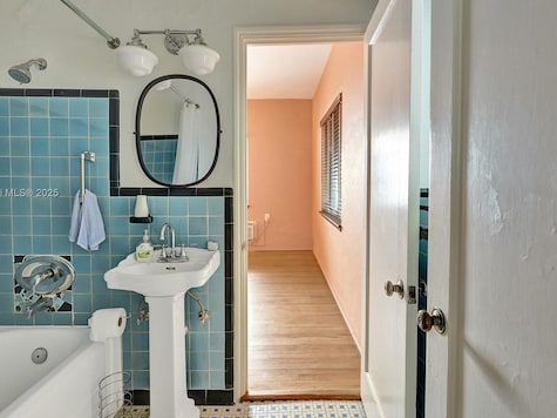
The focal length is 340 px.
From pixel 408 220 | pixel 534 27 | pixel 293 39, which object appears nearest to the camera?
pixel 534 27

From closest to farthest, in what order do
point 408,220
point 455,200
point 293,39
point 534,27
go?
point 534,27, point 455,200, point 408,220, point 293,39

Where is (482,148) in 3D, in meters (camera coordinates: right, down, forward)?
(0.38, -0.11, 0.61)

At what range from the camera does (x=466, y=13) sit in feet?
2.16

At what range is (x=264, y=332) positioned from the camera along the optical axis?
2885 mm

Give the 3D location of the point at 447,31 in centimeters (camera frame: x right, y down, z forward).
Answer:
(37, -39, 71)

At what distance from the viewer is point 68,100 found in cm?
193

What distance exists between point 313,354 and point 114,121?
2064 mm

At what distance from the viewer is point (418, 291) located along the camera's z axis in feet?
3.46

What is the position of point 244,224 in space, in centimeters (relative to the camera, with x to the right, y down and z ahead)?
(-20, 9, 202)

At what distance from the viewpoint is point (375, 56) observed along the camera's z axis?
152cm

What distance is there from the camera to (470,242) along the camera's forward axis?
26.1 inches

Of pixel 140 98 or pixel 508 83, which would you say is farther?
pixel 140 98

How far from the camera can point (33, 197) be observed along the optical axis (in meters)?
1.99

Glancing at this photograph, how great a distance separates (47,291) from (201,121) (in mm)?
1328

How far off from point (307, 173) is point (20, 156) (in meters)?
4.40

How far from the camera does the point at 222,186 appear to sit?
1.96 m

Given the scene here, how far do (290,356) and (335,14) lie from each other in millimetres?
2271

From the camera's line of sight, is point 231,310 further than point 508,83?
Yes

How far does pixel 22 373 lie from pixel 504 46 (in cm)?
244

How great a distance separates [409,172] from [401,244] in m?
0.25

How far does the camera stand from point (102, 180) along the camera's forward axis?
196 cm

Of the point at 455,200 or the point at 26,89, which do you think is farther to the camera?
the point at 26,89
